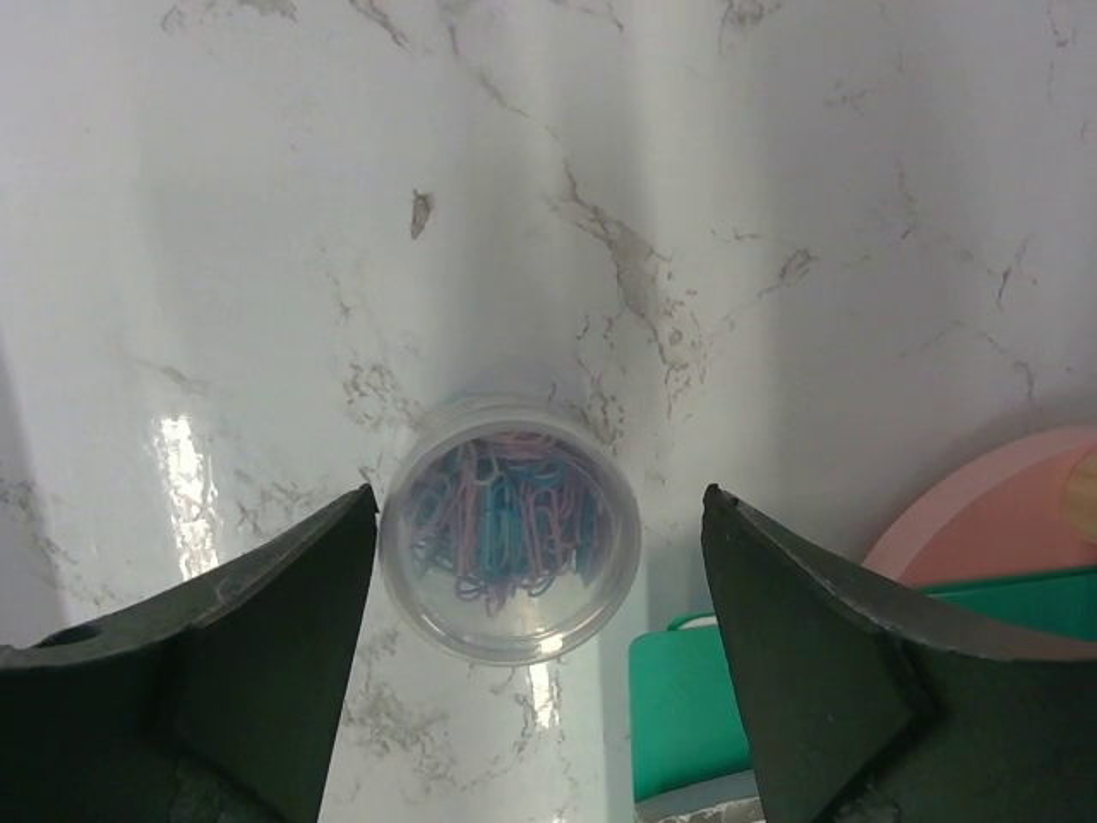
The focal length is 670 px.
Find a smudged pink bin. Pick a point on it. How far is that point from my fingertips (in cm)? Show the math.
Where the fingertips would meet: pixel (536, 507), depth: about 14.9 cm
Smudged pink bin: pixel (991, 522), depth: about 19.3 cm
Forward = object depth - fingertip depth = 19.3 - 14.9 = 4.4 cm
Right of the fingertips: about 13.2 cm
Down from the fingertips: about 1.1 cm
Distance = sqrt(forward^2 + right^2 + down^2) = sqrt(4.4^2 + 13.2^2 + 1.1^2) = 14.0 cm
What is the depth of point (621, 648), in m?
0.217
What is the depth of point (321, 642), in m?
0.112
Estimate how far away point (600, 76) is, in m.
0.185
